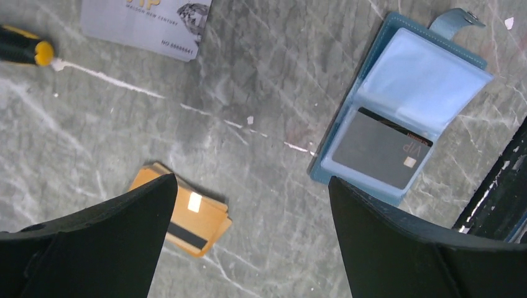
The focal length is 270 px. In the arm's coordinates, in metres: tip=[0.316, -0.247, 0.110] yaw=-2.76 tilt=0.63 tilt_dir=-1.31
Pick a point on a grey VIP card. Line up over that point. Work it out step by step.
Grey VIP card: at (381, 150)
Going straight down, the gripper lands at: (247, 141)
Error right in the picture ≈ 0.122 m
Error up in the picture ≈ -0.007 m
Picture right, in the arm's axes = (cos(yaw), sin(yaw)) = (cos(-2.76), sin(-2.76)) = (-0.928, -0.372)
Picture up, in the arm's axes = (-sin(yaw), cos(yaw)) = (0.372, -0.928)
Move = error right × picture right + error up × picture up = 0.122 × (-0.928, -0.372) + (-0.007) × (0.372, -0.928) = (-0.116, -0.039) m
Target = tip + move = (0.316, -0.247) + (-0.116, -0.039) = (0.200, -0.286) m
Distance to move = √((-0.116)² + (-0.039)²) = 0.122 m
Lined up before the move (within 0.02 m)? 0.122 ≥ 0.02, so no
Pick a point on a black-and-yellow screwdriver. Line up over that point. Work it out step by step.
Black-and-yellow screwdriver: at (26, 49)
Going straight down, the gripper lands at: (247, 141)
Error right in the picture ≈ -0.157 m
Error up in the picture ≈ 0.075 m
Picture right, in the arm's axes = (cos(yaw), sin(yaw)) = (cos(-2.76), sin(-2.76)) = (-0.928, -0.372)
Picture up, in the arm's axes = (-sin(yaw), cos(yaw)) = (0.372, -0.928)
Move = error right × picture right + error up × picture up = -0.157 × (-0.928, -0.372) + 0.075 × (0.372, -0.928) = (0.174, -0.011) m
Target = tip + move = (0.316, -0.247) + (0.174, -0.011) = (0.490, -0.258) m
Distance to move = √(0.174² + (-0.011)²) = 0.174 m
Lined up before the move (within 0.02 m)? 0.174 ≥ 0.02, so no
